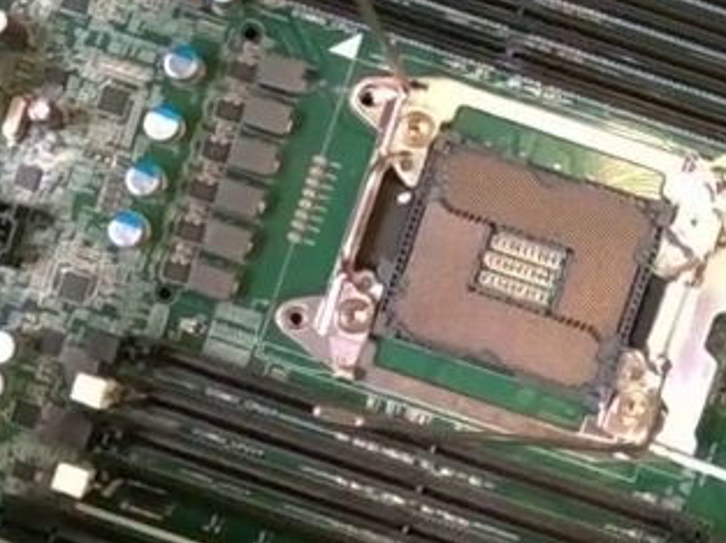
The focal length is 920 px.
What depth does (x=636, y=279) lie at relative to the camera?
0.224 m

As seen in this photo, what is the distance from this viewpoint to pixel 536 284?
0.224m

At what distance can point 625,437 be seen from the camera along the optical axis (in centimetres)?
22.2

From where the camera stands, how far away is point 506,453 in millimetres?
224

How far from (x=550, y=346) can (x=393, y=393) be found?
0.039 meters

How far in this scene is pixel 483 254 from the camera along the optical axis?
0.731 ft

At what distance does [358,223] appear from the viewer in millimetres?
216

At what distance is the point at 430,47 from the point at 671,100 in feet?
0.191

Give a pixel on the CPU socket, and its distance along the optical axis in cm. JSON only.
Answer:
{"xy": [518, 263], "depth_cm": 22.4}

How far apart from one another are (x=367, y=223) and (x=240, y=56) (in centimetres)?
5.1

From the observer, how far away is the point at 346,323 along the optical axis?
21.7 centimetres

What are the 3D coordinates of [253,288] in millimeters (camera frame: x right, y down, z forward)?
(-27, 4, 221)

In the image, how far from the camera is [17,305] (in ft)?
0.713

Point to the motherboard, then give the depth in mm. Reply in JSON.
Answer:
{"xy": [98, 168], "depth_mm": 219}

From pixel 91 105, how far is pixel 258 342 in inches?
2.78

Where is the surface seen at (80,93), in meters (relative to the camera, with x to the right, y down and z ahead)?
(-0.069, -0.043, 0.219)
